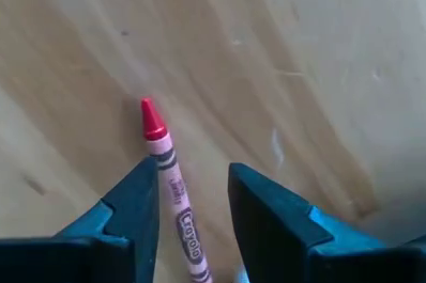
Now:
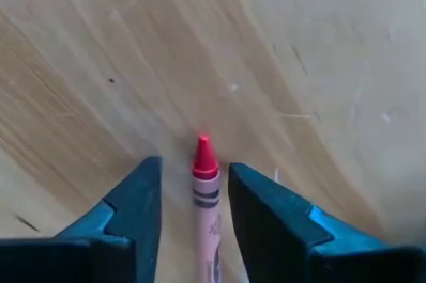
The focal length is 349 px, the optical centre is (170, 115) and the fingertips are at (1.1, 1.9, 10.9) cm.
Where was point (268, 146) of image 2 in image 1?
[267, 105]
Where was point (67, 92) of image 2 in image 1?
[82, 45]
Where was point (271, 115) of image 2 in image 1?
[270, 72]
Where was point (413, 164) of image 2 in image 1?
[403, 129]
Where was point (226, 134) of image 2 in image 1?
[227, 90]
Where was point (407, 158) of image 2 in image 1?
[397, 122]
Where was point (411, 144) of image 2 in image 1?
[400, 107]
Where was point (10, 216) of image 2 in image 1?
[16, 175]
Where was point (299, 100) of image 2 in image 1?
[295, 58]
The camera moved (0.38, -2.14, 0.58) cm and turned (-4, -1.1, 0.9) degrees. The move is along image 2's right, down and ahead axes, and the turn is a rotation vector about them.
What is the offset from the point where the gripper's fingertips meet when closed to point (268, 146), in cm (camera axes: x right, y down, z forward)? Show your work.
In image 1: (267, 105)
Lens distortion: small
Corrected for the turn = (267, 105) rotated by (4, 1.1, -0.9) degrees = (274, 79)
Shift in y = 79 - 146 = -67 px
Pixels from centre = 79 - 115 = -36 px
Depth = (focal length * move down - pixels from centre * move ahead) / shift = (349 * (-2.14) - (-36) * 0.58) / (-67) = (-746.86 - (-20.88)) / (-67) = -725.98 / (-67) = 10.8 cm
Right of the camera = (x - centre x) * depth / focal length = (268 - 170) * 10.8 / 349 = 3.0 cm
Down from the camera = (y - centre y) * depth / focal length = (146 - 115) * 10.8 / 349 = 1.0 cm
From the fingertips = (right, down, depth) - fingertips = (3.0, 1.0, 10.8) - (1.1, 1.9, 10.9) = (1.9, -0.9, -0.1) cm
Would closing now pinch that exact spot? yes
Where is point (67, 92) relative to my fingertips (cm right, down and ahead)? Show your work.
In image 1: (82, 45)
Lens distortion: small
Corrected for the turn = (82, 45) rotated by (4, 1.1, -0.9) degrees = (86, 21)
Shift in y = 21 - 92 = -71 px
Pixels from centre = 21 - 115 = -94 px
Depth = (focal length * move down - pixels from centre * move ahead) / shift = (349 * (-2.14) - (-94) * 0.58) / (-71) = (-746.86 - (-54.52)) / (-71) = -692.34 / (-71) = 9.8 cm
Right of the camera = (x - centre x) * depth / focal length = (67 - 170) * 9.8 / 349 = -2.9 cm
Down from the camera = (y - centre y) * depth / focal length = (92 - 115) * 9.8 / 349 = -0.6 cm
From the fingertips = (right, down, depth) - fingertips = (-2.9, -0.6, 9.8) - (1.1, 1.9, 10.9) = (-4.0, -2.5, -1.1) cm
Would closing now pinch that exact spot? no
